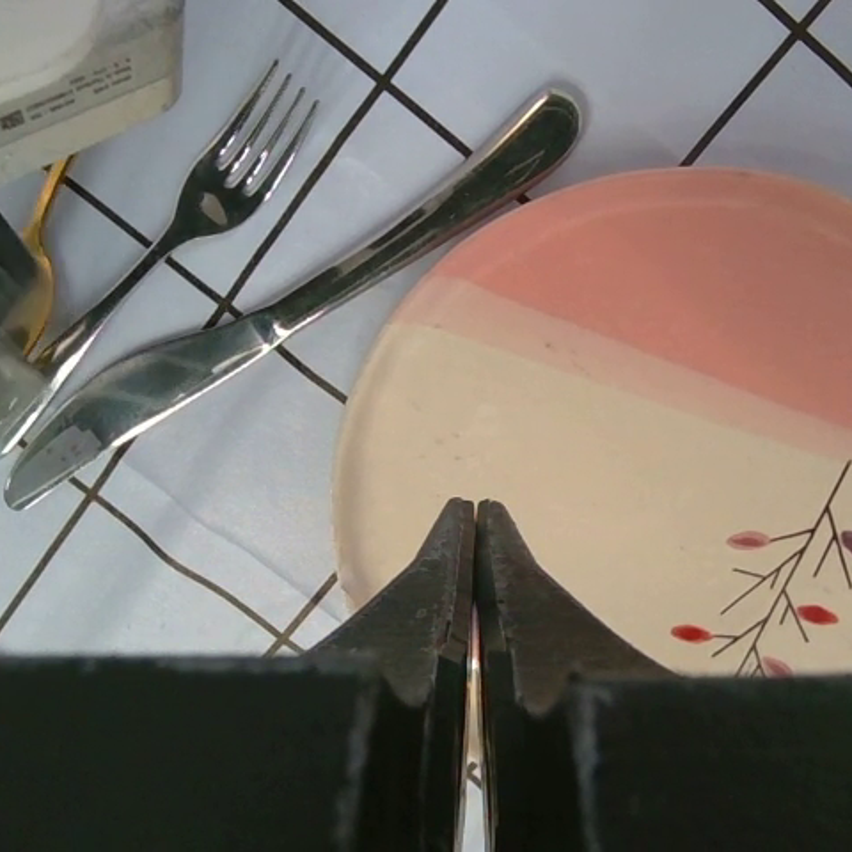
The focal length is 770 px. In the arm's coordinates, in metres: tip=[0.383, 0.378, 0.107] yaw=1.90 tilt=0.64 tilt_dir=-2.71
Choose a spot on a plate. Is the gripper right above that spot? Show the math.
Plate: pixel (684, 426)
Going straight down, the gripper lands at: (499, 410)
Gap right in the picture ~ 0.056 m
Gap up in the picture ~ -0.004 m
Picture right, in the arm's axes = (cos(yaw), sin(yaw)) = (cos(1.90), sin(1.90)) = (-0.323, 0.946)
Picture up, in the arm's axes = (-sin(yaw), cos(yaw)) = (-0.946, -0.323)
Move = gap right * picture right + gap up * picture up = 0.056 * (-0.323, 0.946) + (-0.004) * (-0.946, -0.323) = (-0.014, 0.054) m
Goal = tip + move = (0.383, 0.378) + (-0.014, 0.054) = (0.369, 0.432) m
Length of the move = sqrt((-0.014)**2 + 0.054**2) = 0.056 m
Lined up (within 0.02 m)? 0.056 >= 0.02, so no
